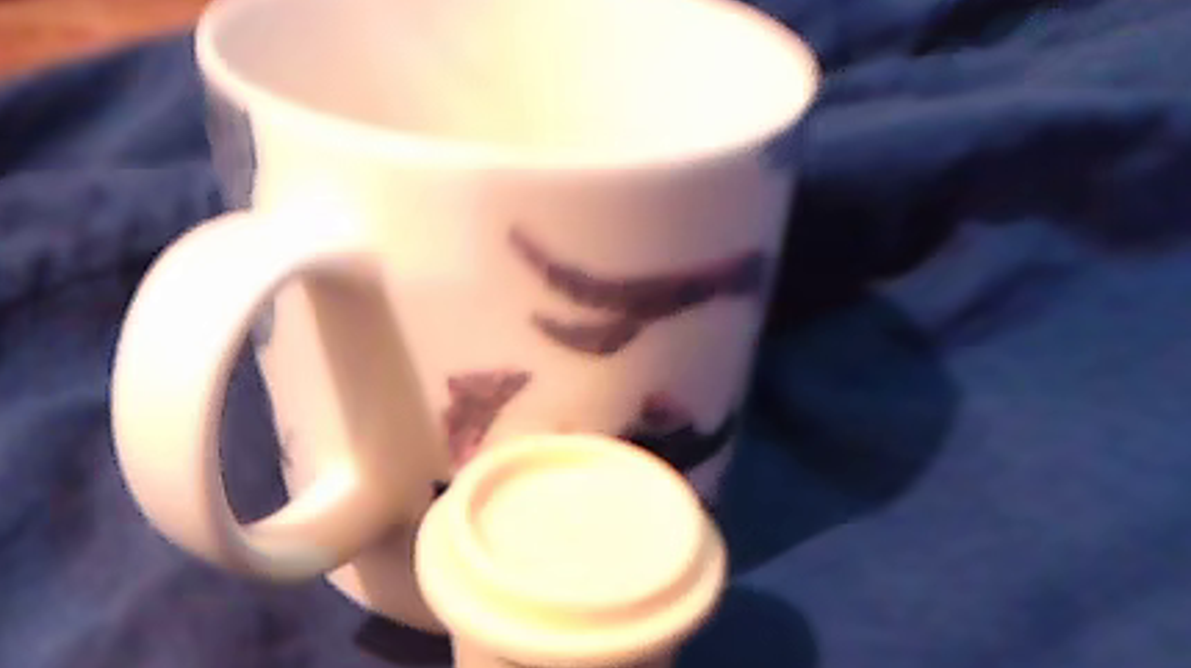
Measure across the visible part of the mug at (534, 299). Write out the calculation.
True size ≈ 7.4 cm
Edge pixels: (210, 220), (751, 353)
Apparent size = √((751 − 210)² + (353 − 220)²) = 557 px
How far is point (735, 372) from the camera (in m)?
0.18
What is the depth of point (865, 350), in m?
0.26
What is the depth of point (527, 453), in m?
0.15
